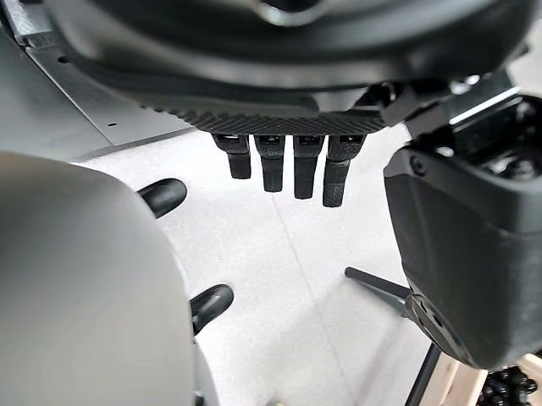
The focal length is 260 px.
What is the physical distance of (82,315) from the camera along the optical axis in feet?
0.330

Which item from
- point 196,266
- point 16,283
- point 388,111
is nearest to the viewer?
point 388,111

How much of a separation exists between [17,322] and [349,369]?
0.812 m

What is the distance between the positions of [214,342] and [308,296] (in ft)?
0.832

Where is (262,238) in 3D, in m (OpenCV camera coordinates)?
(-0.055, 0.067, 0.626)

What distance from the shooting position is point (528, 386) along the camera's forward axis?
15.18 inches

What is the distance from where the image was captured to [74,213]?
12.8 cm

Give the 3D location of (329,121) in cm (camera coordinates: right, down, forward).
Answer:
(1.4, -2.9, 8.2)

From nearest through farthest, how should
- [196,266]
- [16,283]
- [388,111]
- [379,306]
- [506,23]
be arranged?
[506,23], [388,111], [16,283], [196,266], [379,306]

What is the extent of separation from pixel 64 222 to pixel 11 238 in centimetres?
2.1

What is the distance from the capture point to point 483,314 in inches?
2.44

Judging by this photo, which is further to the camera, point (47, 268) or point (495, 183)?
point (47, 268)

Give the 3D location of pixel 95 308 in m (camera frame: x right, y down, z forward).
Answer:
(-0.078, 0.040, 0.105)

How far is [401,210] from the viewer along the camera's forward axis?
0.073 meters

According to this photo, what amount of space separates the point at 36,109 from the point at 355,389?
0.898 metres

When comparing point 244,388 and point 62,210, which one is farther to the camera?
point 244,388

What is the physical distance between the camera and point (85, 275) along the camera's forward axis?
11.1 cm

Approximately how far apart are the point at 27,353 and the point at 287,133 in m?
0.115

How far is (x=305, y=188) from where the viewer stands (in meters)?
0.179

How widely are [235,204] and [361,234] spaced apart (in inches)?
14.97

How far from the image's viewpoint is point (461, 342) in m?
0.073

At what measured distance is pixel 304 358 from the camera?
2.200 ft

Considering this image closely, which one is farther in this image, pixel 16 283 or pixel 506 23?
pixel 16 283
